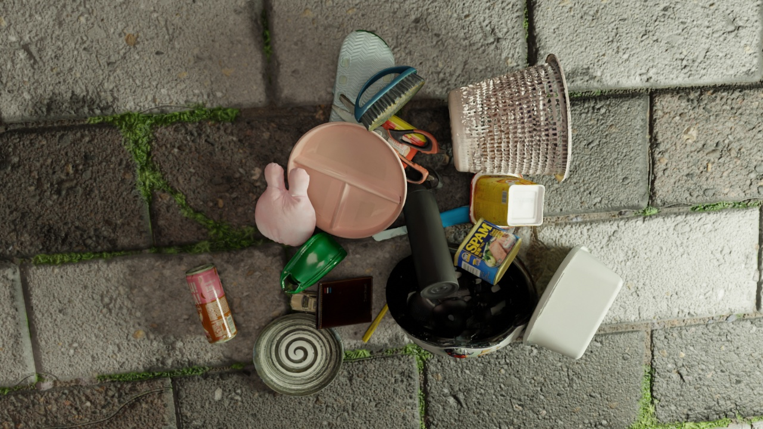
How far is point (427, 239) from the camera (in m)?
0.954
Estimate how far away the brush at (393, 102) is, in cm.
94.4
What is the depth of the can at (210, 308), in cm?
104.6
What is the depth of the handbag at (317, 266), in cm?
102.1
